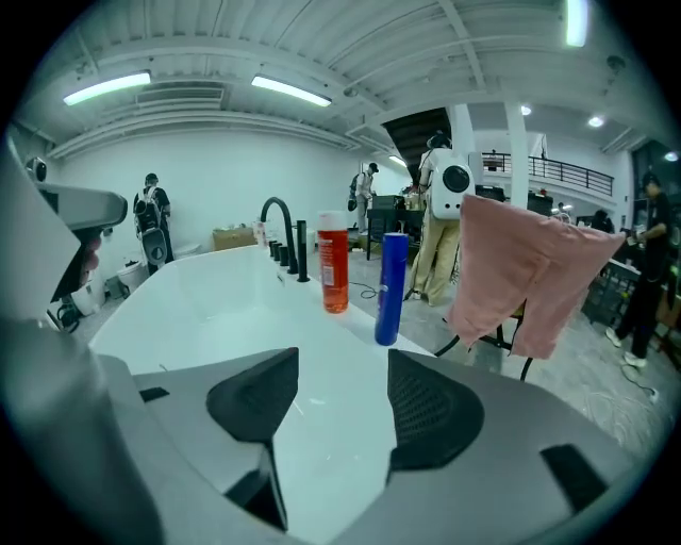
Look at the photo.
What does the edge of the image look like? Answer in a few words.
Dark, with a curved fisheye border

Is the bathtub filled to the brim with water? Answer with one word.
No

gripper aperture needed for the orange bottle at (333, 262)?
57 mm

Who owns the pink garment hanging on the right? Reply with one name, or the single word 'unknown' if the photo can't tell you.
Unknown

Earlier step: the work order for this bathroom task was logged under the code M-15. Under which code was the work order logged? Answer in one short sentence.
The work order was logged under the code M-15.

